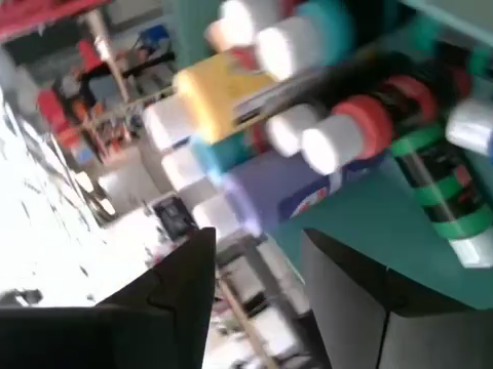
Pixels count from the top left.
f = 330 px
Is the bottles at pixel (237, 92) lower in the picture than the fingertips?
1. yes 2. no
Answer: 2. no
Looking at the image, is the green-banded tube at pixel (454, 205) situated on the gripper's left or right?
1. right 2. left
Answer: 1. right
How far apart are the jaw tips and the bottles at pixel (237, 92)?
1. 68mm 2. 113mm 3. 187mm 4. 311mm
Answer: 2. 113mm
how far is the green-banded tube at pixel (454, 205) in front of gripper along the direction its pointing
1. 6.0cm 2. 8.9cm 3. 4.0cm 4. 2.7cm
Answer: 2. 8.9cm
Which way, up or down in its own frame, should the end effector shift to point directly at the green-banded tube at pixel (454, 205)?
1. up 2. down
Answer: 2. down
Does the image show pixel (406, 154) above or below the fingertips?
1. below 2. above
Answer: 2. above
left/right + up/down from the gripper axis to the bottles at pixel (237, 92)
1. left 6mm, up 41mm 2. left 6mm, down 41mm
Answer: 1. left 6mm, up 41mm
